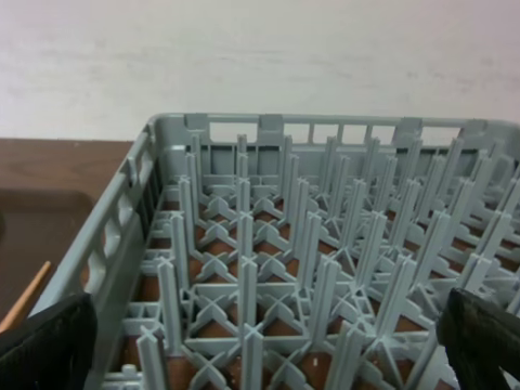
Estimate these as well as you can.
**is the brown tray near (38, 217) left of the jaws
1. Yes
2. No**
1

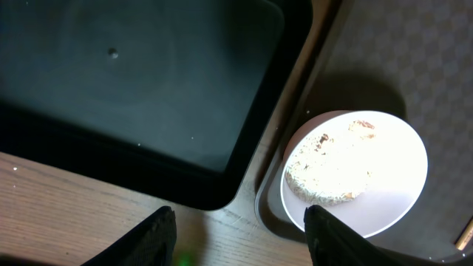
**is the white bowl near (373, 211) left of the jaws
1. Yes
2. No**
2

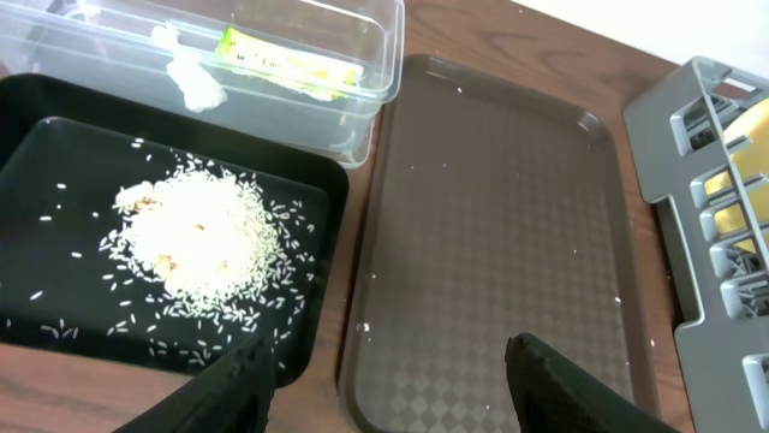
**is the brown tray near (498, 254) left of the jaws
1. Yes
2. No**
2

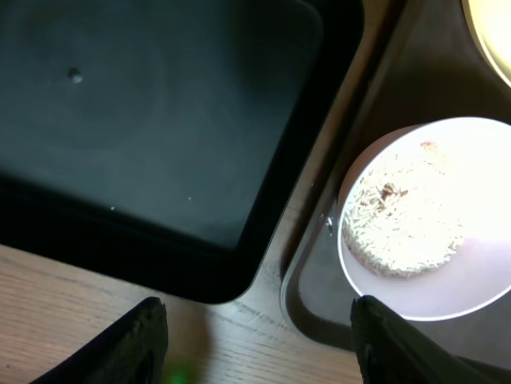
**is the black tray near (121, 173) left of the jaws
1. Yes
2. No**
1

